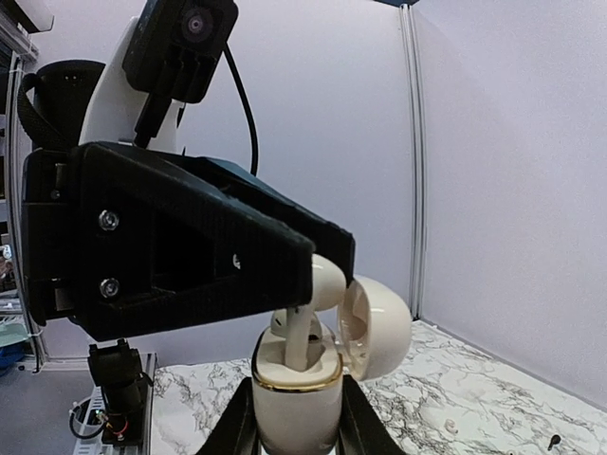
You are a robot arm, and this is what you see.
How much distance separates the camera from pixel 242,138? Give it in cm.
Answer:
70.1 centimeters
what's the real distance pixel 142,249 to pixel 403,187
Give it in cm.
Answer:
86.6 centimeters
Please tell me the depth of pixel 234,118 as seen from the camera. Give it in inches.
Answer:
27.1 inches
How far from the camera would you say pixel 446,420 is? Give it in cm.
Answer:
43.3 centimeters
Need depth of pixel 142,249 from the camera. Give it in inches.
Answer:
3.7 inches
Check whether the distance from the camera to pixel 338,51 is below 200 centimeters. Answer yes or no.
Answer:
yes
